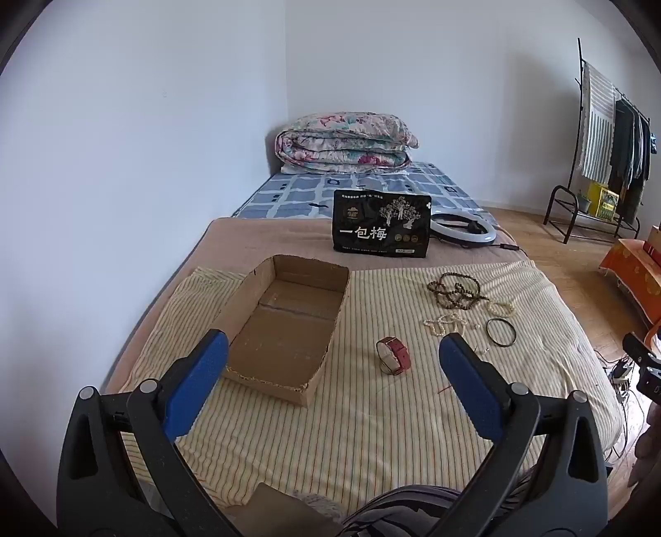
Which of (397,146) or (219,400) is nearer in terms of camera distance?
(219,400)

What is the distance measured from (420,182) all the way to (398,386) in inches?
44.05

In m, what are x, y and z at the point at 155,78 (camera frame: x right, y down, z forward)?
(-0.398, -0.410, 0.355)

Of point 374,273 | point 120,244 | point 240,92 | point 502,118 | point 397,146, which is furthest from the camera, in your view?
point 502,118

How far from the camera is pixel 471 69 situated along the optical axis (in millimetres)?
1223

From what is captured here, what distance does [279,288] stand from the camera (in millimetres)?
500

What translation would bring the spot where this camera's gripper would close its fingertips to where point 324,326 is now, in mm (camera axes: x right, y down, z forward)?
(-12, 77, 295)

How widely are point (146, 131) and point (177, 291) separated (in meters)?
0.37

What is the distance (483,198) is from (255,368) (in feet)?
6.86

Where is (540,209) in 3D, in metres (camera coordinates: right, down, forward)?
(1.930, -0.473, 1.734)

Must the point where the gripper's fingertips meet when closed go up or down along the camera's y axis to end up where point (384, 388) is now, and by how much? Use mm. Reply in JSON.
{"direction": "down", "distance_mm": 149}

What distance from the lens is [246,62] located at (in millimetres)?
789

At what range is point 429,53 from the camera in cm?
121.4

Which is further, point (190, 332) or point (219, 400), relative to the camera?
point (190, 332)

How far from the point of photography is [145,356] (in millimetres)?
346

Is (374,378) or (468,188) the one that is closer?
(374,378)

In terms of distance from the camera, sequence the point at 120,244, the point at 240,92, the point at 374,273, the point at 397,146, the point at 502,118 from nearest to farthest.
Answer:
1. the point at 120,244
2. the point at 374,273
3. the point at 240,92
4. the point at 397,146
5. the point at 502,118

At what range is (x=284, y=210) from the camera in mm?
871

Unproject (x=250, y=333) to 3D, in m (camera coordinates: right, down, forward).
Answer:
(-0.137, 0.125, 0.407)

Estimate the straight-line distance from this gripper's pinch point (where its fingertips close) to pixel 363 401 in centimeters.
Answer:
24.7

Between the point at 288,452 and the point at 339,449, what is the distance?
0.06 m

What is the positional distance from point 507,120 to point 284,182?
5.723ft

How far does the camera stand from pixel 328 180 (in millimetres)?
1188

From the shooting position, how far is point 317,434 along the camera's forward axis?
0.27 m

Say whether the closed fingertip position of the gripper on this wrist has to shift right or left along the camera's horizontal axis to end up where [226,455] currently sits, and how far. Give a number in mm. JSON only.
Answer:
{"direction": "left", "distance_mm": 135}

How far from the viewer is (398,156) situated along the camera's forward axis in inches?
48.91

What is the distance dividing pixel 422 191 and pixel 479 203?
3.606 ft
